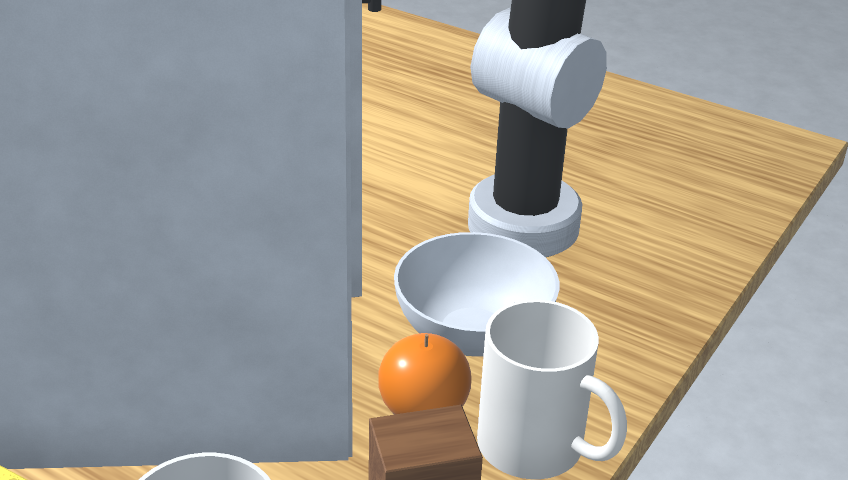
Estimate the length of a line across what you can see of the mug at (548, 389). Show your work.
Actual span ≈ 9.2 cm
Opposite edges: (481, 389), (612, 389)
Span in the image = 612 − 481 = 131 px
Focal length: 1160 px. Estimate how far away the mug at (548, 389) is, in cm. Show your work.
Depth = focal length × actual span ÷ span in the image = 1160 × 9.2 ÷ 131 = 81.5 cm
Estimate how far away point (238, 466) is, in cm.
69.3
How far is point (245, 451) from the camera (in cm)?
81.6
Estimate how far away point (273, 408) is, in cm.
79.4
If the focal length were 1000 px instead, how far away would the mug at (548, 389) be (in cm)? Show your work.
Depth = focal length × actual span ÷ span in the image = 1000 × 9.2 ÷ 131 = 70.2 cm
